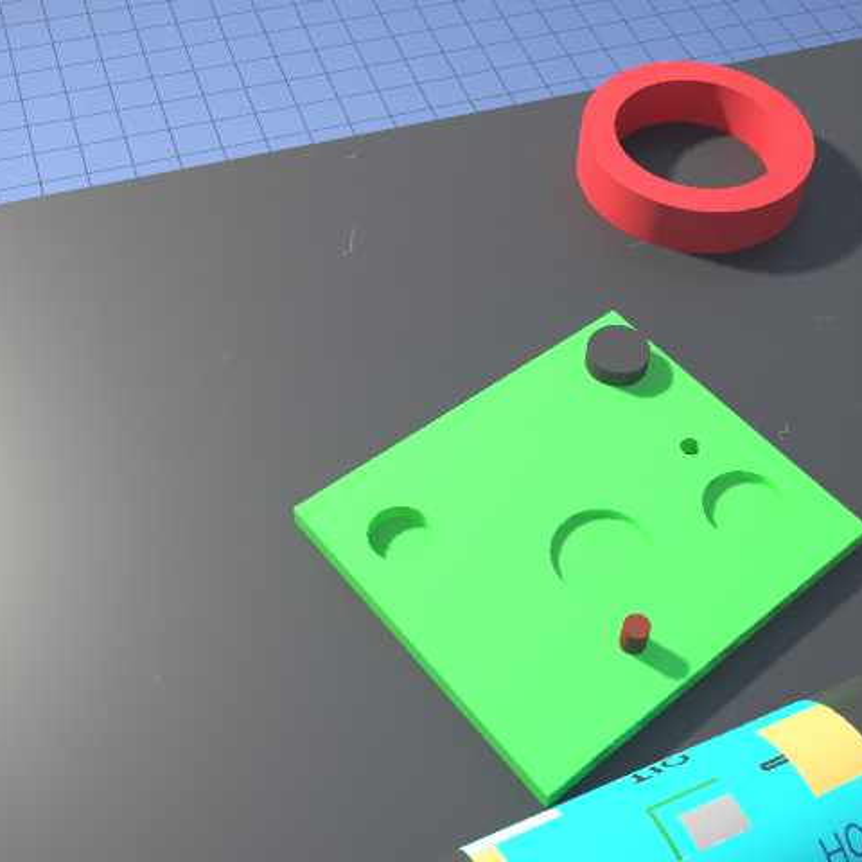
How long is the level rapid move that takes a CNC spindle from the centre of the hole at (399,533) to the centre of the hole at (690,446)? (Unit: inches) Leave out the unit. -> 4
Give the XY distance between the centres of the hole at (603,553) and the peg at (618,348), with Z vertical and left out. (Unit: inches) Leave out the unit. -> 3
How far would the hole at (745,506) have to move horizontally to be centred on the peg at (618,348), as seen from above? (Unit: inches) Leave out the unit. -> 3
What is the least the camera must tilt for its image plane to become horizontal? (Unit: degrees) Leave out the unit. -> 37
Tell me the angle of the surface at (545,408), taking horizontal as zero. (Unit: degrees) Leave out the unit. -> 0
